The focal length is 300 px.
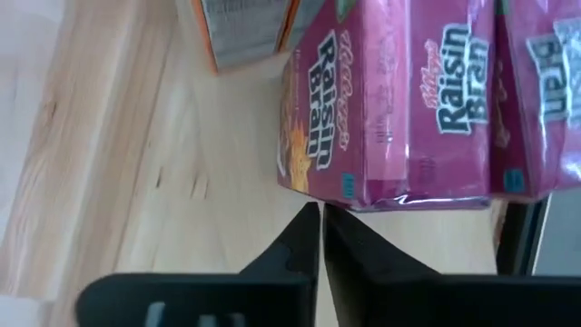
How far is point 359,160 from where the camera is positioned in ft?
0.255

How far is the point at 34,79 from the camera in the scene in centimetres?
20.8

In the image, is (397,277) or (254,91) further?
(254,91)

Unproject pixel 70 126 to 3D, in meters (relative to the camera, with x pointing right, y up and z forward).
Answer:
(-0.161, 0.028, 0.212)

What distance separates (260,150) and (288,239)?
12.8 cm

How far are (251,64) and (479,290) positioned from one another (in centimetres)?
18.2

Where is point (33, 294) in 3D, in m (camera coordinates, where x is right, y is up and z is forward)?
(-0.185, -0.093, 0.209)

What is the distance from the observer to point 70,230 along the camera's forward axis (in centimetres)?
21.2

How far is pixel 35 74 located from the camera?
0.684ft

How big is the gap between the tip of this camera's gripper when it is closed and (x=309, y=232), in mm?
32

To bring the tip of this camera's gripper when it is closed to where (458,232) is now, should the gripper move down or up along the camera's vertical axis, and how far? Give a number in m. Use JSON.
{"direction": "down", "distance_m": 0.034}

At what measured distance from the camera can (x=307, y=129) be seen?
0.390 ft

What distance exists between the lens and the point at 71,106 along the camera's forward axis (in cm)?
21.2

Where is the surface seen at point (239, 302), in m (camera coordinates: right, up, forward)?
(-0.006, -0.016, 0.034)

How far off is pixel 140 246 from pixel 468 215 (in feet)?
0.834

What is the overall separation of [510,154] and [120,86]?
0.240 metres

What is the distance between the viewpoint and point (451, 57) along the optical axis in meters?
0.080

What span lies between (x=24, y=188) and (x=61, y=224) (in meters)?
0.035

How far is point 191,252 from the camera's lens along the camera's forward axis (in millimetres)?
226

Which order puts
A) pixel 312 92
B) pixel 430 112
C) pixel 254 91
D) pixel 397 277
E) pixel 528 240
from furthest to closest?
pixel 528 240
pixel 254 91
pixel 312 92
pixel 430 112
pixel 397 277

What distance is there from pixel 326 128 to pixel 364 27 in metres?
0.034

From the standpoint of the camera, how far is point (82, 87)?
0.213 meters

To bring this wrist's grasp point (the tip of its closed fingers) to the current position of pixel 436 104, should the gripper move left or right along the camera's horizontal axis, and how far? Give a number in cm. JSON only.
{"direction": "right", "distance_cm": 2.9}

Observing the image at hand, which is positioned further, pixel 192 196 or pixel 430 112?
pixel 192 196

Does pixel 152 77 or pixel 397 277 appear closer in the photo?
pixel 397 277

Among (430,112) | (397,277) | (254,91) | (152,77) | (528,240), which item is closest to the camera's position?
(397,277)

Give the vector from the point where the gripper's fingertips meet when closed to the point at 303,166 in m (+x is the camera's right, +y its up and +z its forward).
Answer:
(-0.005, 0.018, 0.016)
